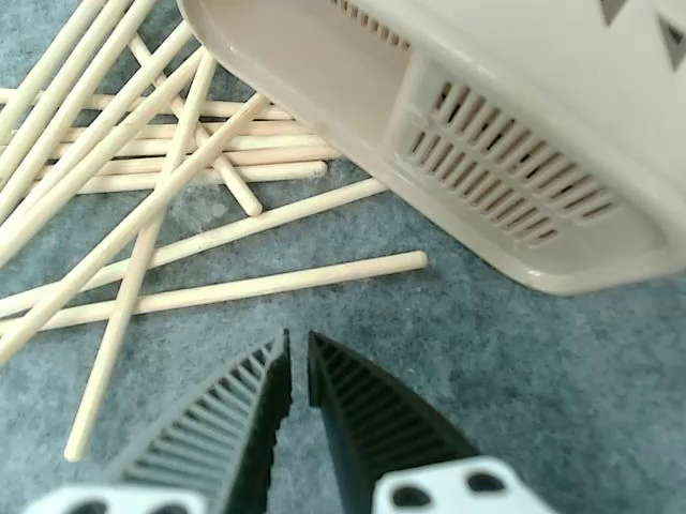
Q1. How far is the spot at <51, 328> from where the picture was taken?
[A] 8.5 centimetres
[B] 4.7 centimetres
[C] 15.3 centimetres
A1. [C]

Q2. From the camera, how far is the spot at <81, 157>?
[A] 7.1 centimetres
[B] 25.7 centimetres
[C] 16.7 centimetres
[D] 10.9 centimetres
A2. [C]

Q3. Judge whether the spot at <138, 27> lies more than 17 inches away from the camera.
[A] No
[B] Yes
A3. [A]

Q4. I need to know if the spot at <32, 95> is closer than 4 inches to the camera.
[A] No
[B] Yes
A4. [A]

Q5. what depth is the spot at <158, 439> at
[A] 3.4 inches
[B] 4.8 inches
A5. [A]

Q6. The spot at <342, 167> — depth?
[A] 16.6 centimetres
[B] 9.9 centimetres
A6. [A]

